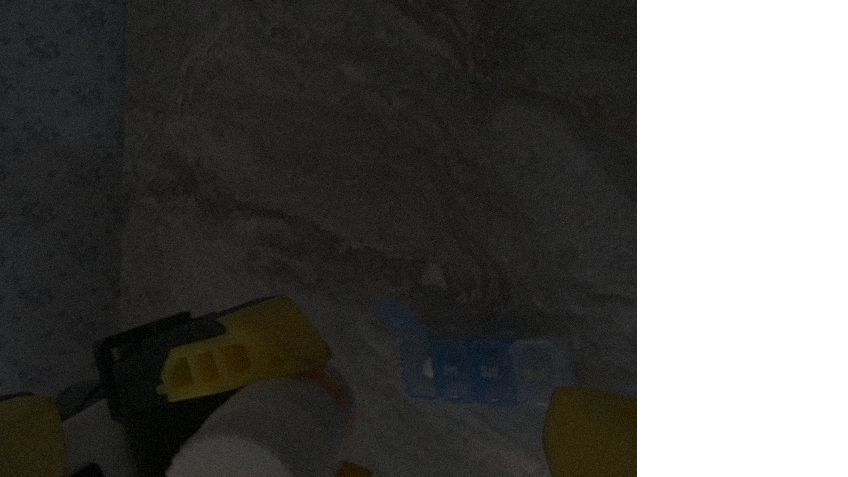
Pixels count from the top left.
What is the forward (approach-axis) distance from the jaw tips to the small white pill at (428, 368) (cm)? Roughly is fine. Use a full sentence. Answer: Ignoring sideways offset, the small white pill at (428, 368) is ahead of the fingertips along the gripper's axis by 23 cm.
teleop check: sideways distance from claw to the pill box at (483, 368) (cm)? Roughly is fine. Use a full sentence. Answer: The side offset from the fingertips to the pill box at (483, 368) works out to 12 cm right.
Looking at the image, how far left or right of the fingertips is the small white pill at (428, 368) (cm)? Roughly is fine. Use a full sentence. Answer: Seen from the wrist camera, the small white pill at (428, 368) is offset from the fingertips by 9 cm right.
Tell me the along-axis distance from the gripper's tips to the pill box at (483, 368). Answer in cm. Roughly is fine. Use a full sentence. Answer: In the pointing direction, the distance still to close between the jaws and the pill box at (483, 368) is 20 cm.
